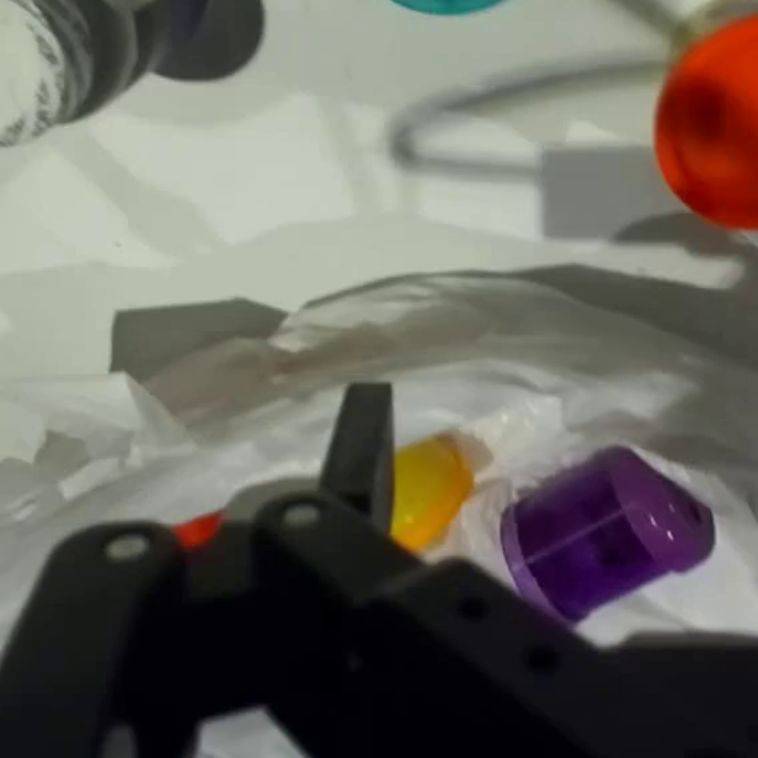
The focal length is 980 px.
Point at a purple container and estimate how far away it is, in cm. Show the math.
Pixel: (609, 529)
Edges: (575, 467), (632, 591)
Apparent size = √((632 − 575)² + (591 − 467)²) = 136 px
Real size ≈ 4.4 cm
Distance = focal length × real size ÷ apparent size = 980 × 4.4 ÷ 136 = 31.7 cm
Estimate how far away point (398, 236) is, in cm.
30.5
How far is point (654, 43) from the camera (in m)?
0.266
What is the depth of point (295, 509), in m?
0.115
